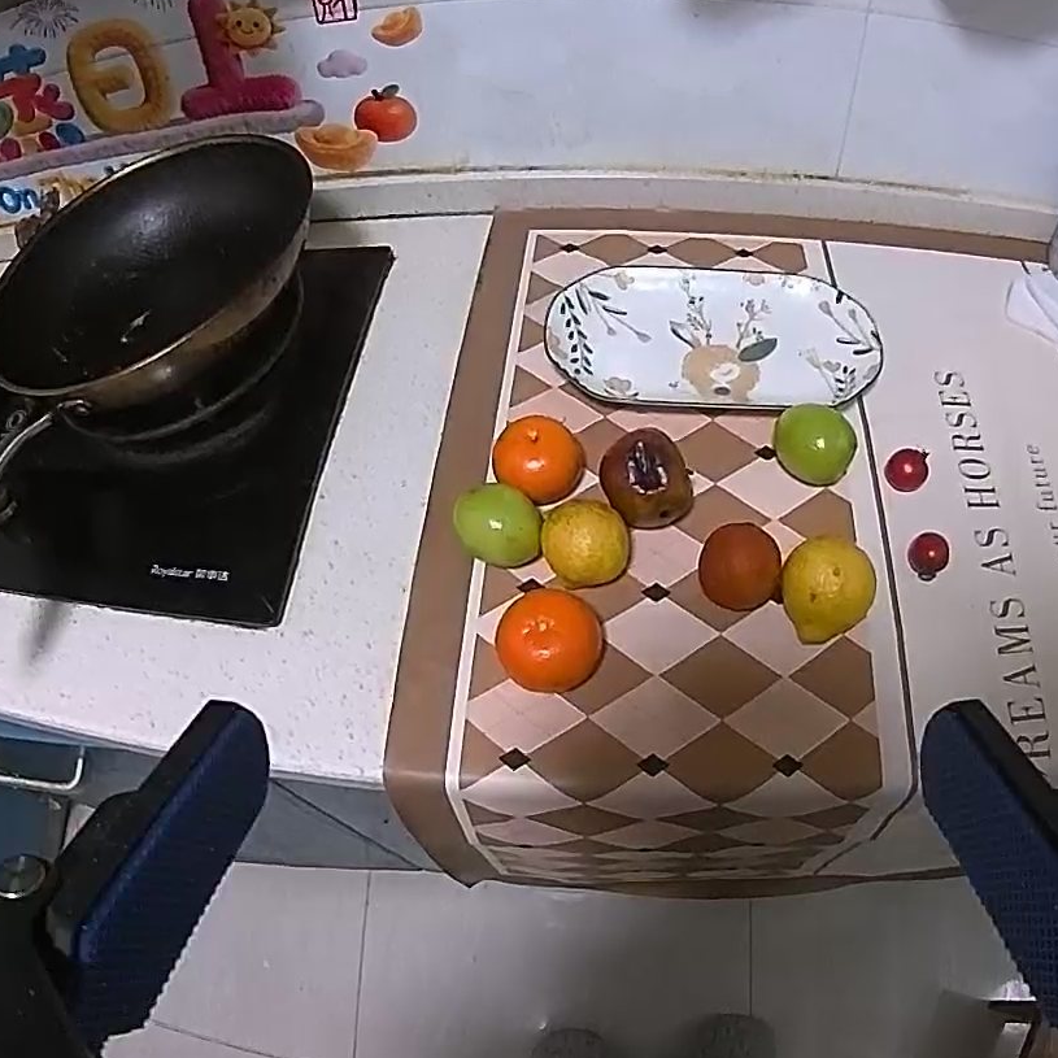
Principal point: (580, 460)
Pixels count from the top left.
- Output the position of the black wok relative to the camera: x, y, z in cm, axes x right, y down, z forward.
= [-41.3, -19.5, 64.3]
